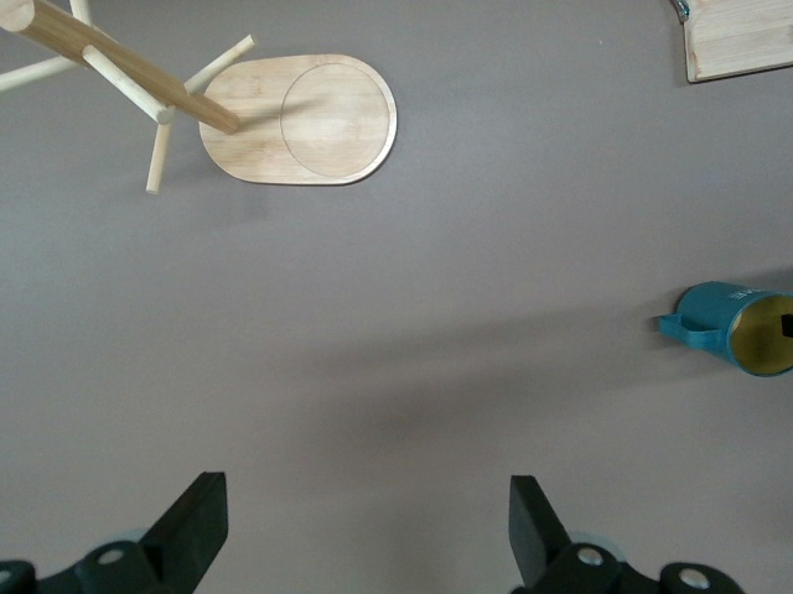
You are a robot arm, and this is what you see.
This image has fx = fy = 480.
Please report the up or down distance, in the wrist camera image, between the gripper's pointing line and the cup.
Up by 0.7 inches
Gripper needs to go left or right to reach the cup?
A: right
B: left
A
